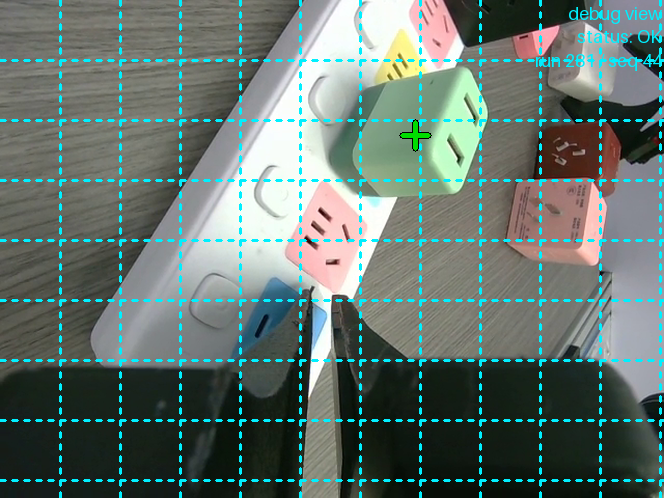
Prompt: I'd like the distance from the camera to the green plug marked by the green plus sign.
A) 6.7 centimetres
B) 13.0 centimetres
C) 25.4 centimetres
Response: B

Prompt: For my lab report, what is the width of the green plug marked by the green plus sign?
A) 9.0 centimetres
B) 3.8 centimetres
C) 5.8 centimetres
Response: C

